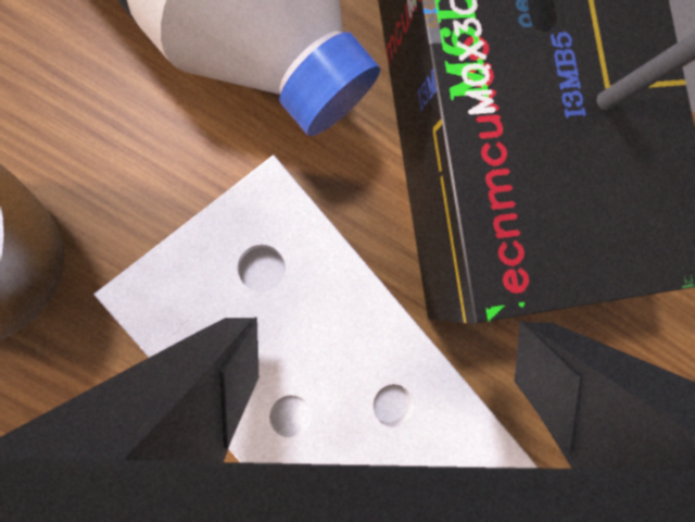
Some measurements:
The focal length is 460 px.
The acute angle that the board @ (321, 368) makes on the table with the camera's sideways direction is 49°.
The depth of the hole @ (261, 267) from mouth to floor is 0.008 meters.
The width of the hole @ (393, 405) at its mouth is 0.014 meters.
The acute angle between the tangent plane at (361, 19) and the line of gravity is 90°.
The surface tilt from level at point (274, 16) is 40°.
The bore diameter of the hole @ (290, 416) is 0.013 meters.
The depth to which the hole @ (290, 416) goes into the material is 0.004 meters.
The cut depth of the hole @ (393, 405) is 0.007 meters.
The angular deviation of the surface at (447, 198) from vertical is 0°.
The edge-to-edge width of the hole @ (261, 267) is 0.016 meters.
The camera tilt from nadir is 11°.
